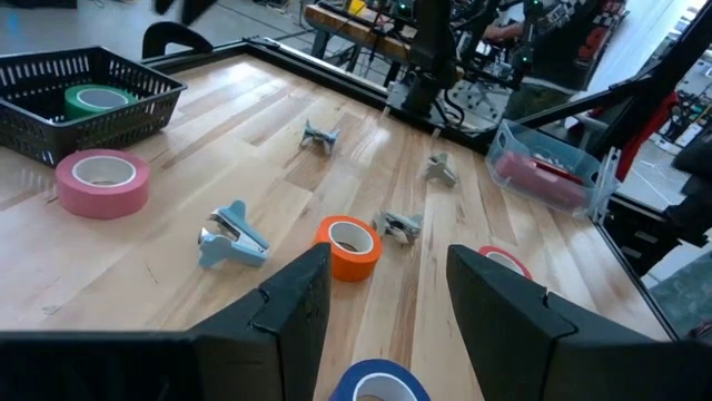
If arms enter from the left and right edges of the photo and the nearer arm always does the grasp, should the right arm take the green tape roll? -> No
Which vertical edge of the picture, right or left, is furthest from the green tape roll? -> Right
